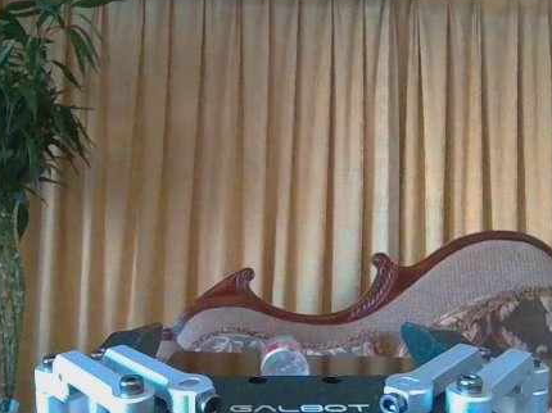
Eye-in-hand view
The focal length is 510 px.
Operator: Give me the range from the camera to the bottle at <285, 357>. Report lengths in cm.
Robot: 69.3 centimetres.
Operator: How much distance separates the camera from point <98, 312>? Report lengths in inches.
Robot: 100.7 inches.
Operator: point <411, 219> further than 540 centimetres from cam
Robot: No.
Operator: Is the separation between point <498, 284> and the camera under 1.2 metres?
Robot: No.
